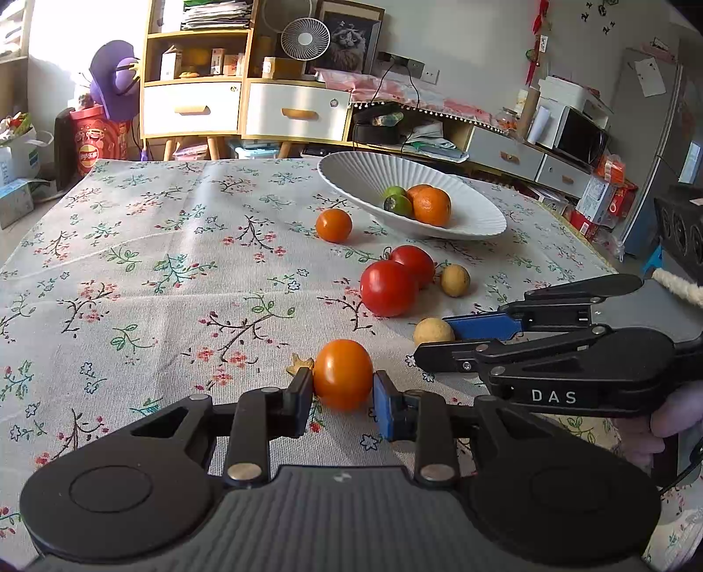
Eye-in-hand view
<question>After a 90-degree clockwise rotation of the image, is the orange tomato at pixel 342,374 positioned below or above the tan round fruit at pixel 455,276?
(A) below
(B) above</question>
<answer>B</answer>
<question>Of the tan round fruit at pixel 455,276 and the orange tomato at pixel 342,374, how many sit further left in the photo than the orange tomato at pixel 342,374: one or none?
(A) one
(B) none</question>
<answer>B</answer>
